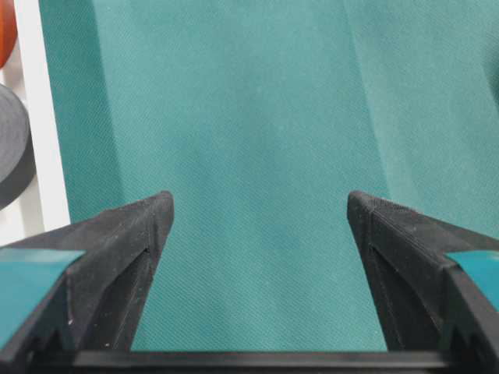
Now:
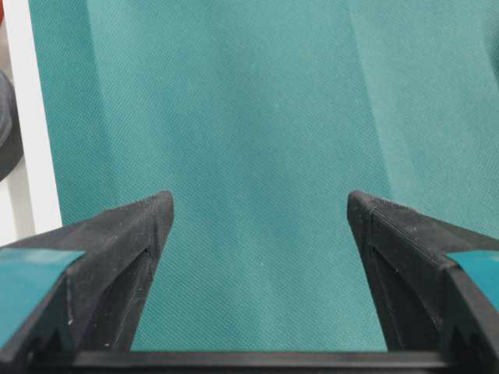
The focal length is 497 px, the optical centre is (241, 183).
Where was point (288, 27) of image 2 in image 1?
[292, 52]
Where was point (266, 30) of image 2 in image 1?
[271, 55]
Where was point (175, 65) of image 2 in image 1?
[183, 87]
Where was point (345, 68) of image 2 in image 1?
[348, 91]
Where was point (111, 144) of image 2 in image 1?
[120, 164]
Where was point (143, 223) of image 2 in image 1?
on the gripper
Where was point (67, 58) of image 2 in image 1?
[78, 80]
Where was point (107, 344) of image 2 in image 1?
on the gripper
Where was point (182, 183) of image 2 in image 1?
[188, 203]
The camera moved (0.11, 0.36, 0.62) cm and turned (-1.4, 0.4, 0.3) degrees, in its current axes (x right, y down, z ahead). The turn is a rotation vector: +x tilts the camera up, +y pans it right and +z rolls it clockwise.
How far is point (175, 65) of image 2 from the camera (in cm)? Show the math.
Same point in image 1: (183, 87)
Lens distortion: small
Corrected for the turn = (183, 87) rotated by (1.4, -0.4, -0.3) degrees = (179, 75)
Shift in y = 75 - 65 = 10 px
Pixels from centre = 75 - 183 = -108 px
Depth = (focal length * move down - pixels from centre * move ahead) / shift = (497 * 0.36 - (-108) * 0.62) / 10 = (178.92 - (-66.96)) / 10 = 245.88 / 10 = 24.6 cm
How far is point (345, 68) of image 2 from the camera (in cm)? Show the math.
Same point in image 1: (348, 91)
Lens distortion: small
Corrected for the turn = (348, 91) rotated by (1.4, -0.4, -0.3) degrees = (344, 78)
Shift in y = 78 - 68 = 10 px
Pixels from centre = 78 - 183 = -105 px
Depth = (focal length * move down - pixels from centre * move ahead) / shift = (497 * 0.36 - (-105) * 0.62) / 10 = (178.92 - (-65.1)) / 10 = 244.02 / 10 = 24.4 cm
